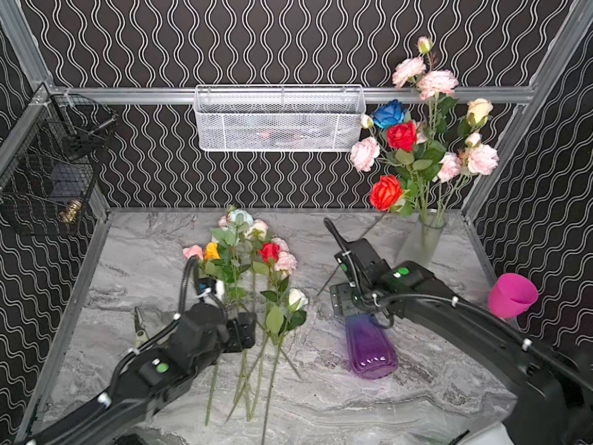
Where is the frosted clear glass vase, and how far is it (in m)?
(431, 221), 0.955 m
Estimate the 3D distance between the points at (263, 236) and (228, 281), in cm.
18.5
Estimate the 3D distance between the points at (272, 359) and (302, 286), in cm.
22.3
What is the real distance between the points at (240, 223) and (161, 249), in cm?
25.0
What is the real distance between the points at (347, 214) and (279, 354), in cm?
52.4
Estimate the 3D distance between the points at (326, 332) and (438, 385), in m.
0.277
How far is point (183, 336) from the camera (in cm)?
59.6
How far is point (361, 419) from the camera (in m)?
0.839
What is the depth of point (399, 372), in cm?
90.2
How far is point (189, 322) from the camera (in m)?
0.590
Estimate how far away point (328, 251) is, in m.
1.126
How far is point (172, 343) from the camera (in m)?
0.613
